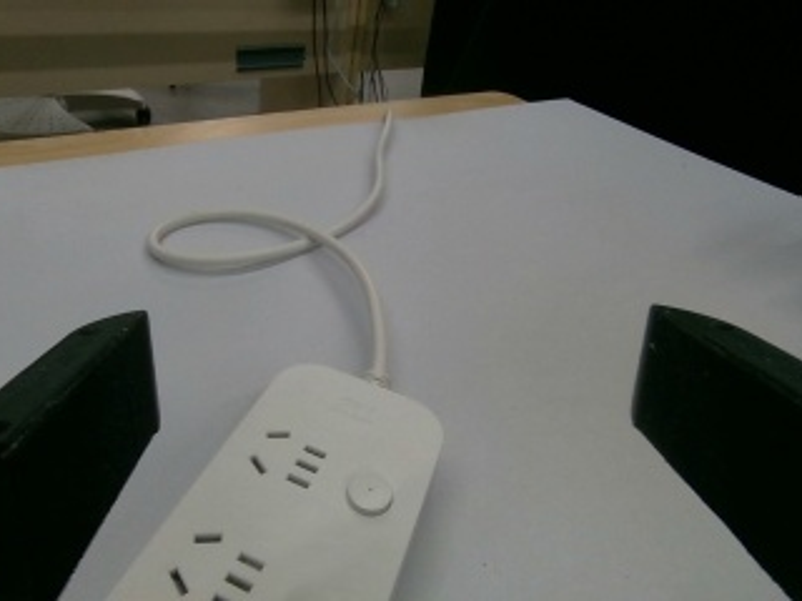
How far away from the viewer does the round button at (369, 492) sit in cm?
About 16.9 centimeters.
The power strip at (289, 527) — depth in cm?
About 15.9 centimeters.
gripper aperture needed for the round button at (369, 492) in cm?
About 1.4 centimeters.
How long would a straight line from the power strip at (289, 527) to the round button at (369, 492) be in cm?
About 2.7 centimeters.
